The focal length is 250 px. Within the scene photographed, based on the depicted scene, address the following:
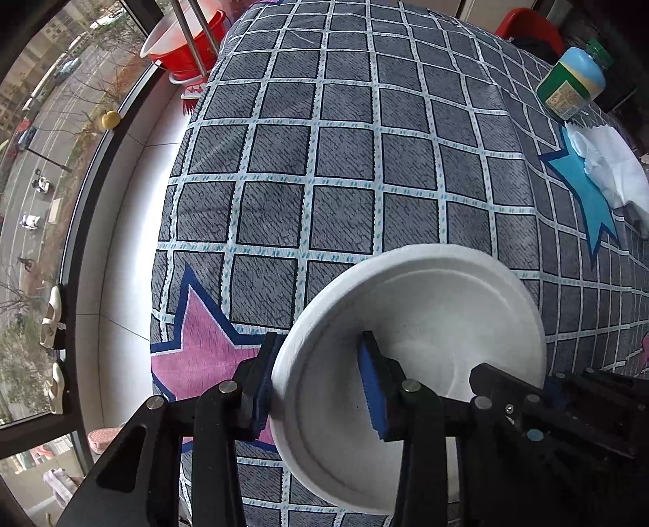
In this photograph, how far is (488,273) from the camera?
81mm

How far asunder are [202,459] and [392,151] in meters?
0.19

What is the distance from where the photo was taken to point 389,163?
0.499 ft

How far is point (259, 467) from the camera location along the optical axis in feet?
0.47

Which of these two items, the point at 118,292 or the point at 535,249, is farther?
the point at 118,292

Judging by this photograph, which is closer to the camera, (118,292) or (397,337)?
(397,337)

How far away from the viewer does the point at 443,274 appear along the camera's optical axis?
0.09 m

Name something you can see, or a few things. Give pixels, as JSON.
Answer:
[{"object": "street-facing window", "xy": [36, 142]}]

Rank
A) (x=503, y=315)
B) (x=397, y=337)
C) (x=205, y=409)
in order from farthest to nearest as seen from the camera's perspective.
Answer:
1. (x=397, y=337)
2. (x=503, y=315)
3. (x=205, y=409)

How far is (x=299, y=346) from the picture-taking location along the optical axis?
3.22 inches

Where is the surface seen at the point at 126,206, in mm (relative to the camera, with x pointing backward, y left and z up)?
(-747, 783, 283)

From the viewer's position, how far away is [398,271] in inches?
3.30

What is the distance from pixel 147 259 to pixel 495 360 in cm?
94.0

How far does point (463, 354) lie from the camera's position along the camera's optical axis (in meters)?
0.11

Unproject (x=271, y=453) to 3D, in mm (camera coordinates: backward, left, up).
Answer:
(-145, 36, -128)

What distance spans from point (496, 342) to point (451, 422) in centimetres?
5.7

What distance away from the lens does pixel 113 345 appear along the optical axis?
2.292ft

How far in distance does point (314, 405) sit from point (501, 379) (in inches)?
3.31
